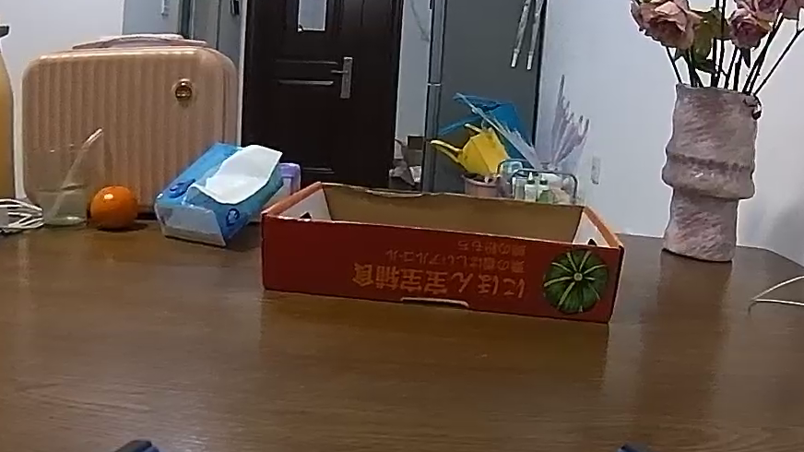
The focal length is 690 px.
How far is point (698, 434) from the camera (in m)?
0.402
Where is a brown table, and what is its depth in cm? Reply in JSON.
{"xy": [388, 386], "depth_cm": 45.4}
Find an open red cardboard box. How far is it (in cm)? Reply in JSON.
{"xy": [442, 267], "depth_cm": 60.2}
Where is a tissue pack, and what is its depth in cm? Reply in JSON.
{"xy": [227, 193], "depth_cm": 77.4}
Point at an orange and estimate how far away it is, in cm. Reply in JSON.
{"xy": [112, 206], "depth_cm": 82.1}
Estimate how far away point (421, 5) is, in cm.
479.9
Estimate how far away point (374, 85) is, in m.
4.979
